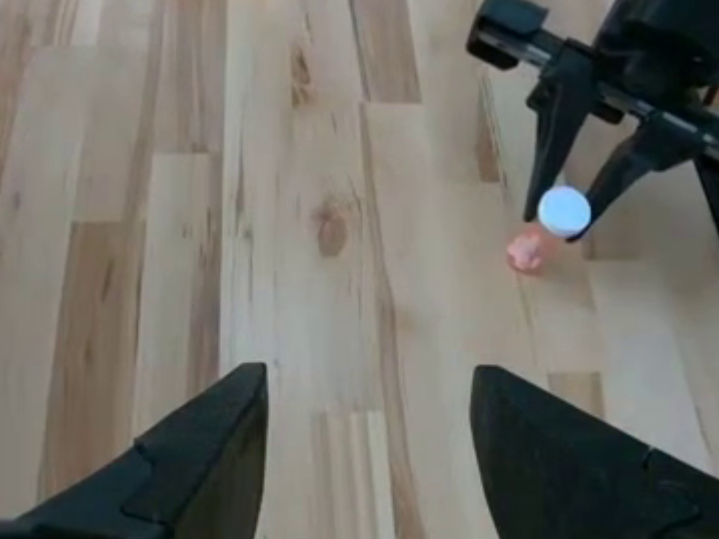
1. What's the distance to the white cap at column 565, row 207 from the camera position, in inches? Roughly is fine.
about 13 inches
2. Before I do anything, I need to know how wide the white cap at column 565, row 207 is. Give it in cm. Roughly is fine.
about 3 centimeters
